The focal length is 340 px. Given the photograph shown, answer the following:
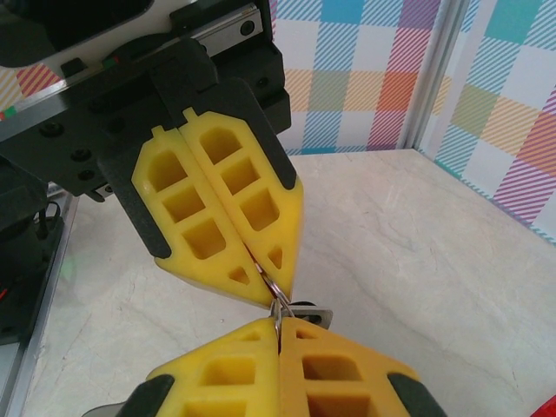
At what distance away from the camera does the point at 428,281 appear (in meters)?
0.447

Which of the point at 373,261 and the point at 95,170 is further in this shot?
the point at 373,261

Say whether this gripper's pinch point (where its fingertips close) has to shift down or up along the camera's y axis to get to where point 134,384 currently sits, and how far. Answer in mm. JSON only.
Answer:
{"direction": "down", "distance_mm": 122}

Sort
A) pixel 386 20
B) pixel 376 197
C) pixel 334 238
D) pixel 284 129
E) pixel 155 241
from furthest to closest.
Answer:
pixel 386 20 > pixel 376 197 > pixel 334 238 > pixel 284 129 > pixel 155 241

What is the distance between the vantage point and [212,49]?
125 mm

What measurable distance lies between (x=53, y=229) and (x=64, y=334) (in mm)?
167

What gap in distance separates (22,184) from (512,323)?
55.3cm

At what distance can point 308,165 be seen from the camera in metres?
0.693

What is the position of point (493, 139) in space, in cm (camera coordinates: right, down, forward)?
(42.8, -13.7, 65.9)

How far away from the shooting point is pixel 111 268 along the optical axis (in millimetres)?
416

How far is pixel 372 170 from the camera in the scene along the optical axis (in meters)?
0.699

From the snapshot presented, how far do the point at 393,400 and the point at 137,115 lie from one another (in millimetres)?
103

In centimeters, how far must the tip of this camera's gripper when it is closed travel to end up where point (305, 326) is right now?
1.2

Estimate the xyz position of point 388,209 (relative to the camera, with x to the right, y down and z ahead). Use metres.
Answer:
(0.195, 0.000, 0.581)

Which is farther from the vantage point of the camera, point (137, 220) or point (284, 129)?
point (284, 129)

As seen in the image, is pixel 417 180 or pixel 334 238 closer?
pixel 334 238

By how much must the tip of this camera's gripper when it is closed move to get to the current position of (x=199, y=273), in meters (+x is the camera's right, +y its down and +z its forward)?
(-0.023, -0.016, 0.007)

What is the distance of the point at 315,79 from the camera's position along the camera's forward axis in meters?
0.708

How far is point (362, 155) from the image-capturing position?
75.7 cm

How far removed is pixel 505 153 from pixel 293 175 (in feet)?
2.277

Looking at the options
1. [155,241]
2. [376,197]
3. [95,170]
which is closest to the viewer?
[155,241]

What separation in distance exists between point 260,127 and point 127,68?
0.154ft

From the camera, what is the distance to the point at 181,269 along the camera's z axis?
10.0cm

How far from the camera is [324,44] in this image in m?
0.671

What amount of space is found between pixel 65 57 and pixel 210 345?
0.102m

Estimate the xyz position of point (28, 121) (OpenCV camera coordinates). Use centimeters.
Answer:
(-7.5, -2.7, 10.3)

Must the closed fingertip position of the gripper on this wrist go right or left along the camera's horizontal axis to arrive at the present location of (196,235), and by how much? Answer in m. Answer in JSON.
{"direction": "left", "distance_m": 0.025}
